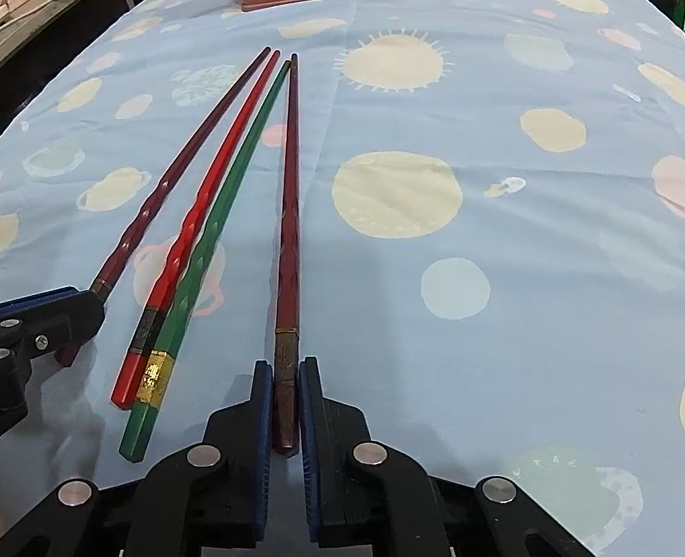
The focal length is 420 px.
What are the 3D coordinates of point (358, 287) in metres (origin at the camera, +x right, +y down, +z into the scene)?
(0.006, 0.003, 0.146)

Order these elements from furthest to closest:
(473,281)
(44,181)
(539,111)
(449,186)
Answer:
1. (44,181)
2. (539,111)
3. (449,186)
4. (473,281)

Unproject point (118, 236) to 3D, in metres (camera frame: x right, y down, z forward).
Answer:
(-0.105, -0.020, 0.175)

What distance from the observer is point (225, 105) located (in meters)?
0.22

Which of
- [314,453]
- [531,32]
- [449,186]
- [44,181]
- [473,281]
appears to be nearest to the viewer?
[314,453]

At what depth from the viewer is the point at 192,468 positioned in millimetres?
66

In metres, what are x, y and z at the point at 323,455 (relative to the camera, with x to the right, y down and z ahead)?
(-0.003, 0.034, 0.075)

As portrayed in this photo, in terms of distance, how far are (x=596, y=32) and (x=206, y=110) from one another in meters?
0.30

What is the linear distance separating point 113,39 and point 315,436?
468 millimetres

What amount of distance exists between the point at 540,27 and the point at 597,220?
188 millimetres

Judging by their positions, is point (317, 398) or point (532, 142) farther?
point (532, 142)

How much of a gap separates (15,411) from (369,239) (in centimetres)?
13.1

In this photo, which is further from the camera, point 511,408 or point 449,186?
point 449,186

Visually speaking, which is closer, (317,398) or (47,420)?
(317,398)

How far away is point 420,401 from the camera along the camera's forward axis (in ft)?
0.40

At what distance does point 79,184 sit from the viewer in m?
0.20

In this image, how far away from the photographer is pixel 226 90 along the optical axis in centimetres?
23.4

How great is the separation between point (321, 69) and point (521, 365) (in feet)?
0.65

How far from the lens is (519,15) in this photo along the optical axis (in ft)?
0.83

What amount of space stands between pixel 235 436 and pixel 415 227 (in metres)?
0.10

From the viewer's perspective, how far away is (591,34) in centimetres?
23.5

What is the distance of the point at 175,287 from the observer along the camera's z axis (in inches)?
6.06

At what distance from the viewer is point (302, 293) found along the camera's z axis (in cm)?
14.7
